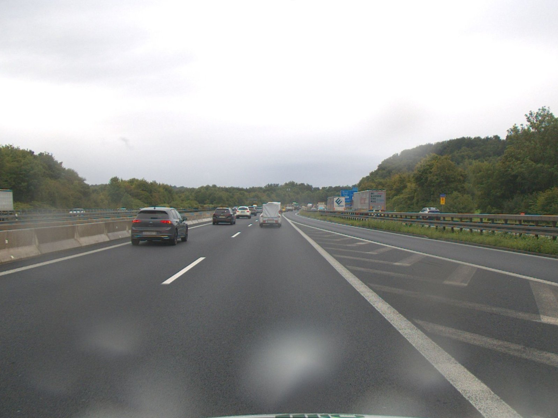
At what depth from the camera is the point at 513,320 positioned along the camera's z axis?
7.84 metres

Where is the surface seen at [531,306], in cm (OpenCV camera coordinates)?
(400, 147, 886)

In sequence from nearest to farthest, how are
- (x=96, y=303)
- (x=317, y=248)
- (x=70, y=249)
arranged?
(x=96, y=303) < (x=70, y=249) < (x=317, y=248)

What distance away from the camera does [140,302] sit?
9.04m

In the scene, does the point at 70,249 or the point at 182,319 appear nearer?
the point at 182,319

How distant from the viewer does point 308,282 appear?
37.4ft

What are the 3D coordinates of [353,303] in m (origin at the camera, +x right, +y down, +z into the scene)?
(1.21, 1.46, 9.11)

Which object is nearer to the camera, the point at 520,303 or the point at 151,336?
the point at 151,336

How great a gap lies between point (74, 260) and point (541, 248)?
1593 centimetres

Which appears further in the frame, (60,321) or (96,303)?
(96,303)

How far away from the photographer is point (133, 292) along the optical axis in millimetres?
10234

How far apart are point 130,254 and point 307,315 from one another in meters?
11.3

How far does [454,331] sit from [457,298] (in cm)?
292

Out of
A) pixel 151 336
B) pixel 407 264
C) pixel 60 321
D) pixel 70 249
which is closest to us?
pixel 151 336

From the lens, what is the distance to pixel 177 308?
8595 millimetres

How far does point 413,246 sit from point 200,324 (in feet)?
56.7

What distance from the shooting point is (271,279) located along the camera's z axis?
12.1 meters

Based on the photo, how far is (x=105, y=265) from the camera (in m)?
14.7

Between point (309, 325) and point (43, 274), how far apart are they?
26.2 ft

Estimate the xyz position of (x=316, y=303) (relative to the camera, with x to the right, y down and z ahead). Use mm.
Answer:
(610, 1440, 9027)

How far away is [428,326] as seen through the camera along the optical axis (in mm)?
7223

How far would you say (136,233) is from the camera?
21022mm

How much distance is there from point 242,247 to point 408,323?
48.2ft
